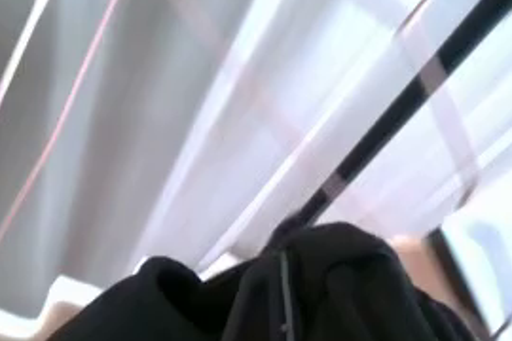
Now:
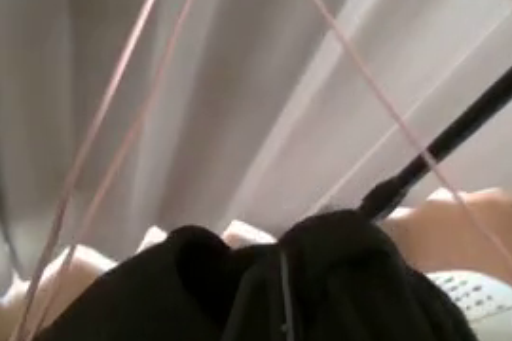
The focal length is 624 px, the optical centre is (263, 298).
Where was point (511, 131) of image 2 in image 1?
[408, 172]
